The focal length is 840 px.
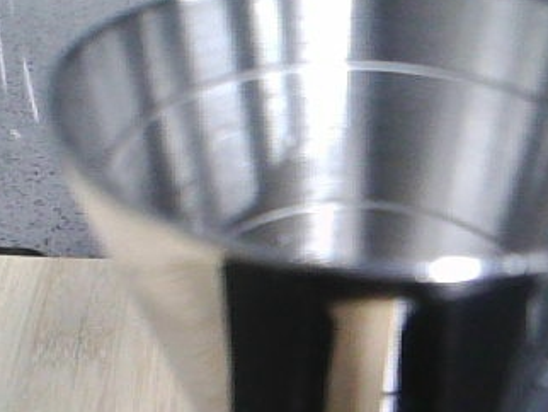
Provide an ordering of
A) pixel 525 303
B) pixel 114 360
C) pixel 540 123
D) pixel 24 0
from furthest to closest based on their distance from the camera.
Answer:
pixel 24 0
pixel 114 360
pixel 540 123
pixel 525 303

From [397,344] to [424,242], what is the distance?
0.069 meters

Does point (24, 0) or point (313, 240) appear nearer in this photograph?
point (313, 240)

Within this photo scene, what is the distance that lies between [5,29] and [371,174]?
0.382 m

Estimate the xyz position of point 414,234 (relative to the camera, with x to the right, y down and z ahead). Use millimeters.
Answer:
(22, 4, 127)

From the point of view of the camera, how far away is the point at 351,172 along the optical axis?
12.6 centimetres

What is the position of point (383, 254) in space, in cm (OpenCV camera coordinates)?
(1.7, 0.8, 12.9)

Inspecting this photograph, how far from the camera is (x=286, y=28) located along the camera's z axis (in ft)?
0.375

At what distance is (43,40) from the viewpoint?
18.07 inches

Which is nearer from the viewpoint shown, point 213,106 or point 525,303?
point 525,303

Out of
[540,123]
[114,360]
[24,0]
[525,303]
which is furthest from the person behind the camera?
[24,0]

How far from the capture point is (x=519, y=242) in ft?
0.387

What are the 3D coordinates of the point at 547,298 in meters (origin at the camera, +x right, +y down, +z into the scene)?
(0.021, 0.007, 0.062)

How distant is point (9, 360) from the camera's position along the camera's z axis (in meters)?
0.241

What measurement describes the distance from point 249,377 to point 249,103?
5.8 centimetres

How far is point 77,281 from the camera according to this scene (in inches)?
10.65

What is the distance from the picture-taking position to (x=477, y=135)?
118 millimetres

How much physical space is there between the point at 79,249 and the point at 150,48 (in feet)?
0.729

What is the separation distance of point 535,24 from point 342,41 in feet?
0.085

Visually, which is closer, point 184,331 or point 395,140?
point 184,331

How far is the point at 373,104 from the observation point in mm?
121

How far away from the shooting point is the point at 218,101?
11.4cm
